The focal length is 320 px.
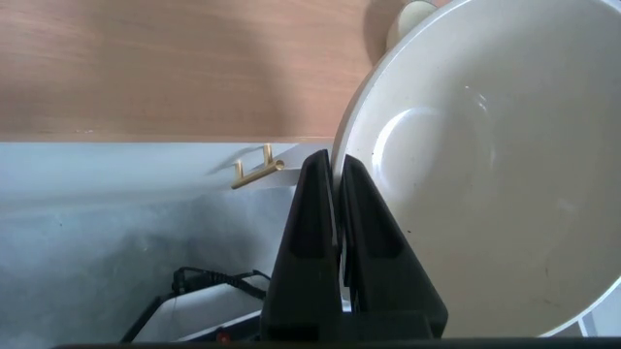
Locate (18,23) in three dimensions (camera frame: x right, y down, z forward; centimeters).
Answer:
(-15.2, -8.1, 16.5)

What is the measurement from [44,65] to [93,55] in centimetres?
2.4

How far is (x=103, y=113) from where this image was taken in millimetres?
182

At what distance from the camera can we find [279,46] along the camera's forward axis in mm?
257

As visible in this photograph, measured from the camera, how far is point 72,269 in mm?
775

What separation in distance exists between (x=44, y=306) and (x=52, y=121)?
81.6cm

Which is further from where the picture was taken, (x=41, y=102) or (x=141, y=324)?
(x=141, y=324)

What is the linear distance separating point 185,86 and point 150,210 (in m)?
0.799

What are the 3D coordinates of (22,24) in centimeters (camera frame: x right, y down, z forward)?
(-15.1, -8.1, 16.6)

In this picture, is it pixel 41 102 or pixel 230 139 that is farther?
pixel 230 139

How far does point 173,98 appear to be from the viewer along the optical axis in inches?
8.05

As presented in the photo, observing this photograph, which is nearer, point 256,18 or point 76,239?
point 256,18

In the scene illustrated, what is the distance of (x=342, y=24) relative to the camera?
302 millimetres

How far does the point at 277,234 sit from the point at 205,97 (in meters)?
0.933

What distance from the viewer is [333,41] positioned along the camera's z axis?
0.957ft

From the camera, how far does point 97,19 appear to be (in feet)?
0.608

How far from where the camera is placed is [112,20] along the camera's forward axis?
0.189 meters

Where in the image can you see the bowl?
(485, 174)
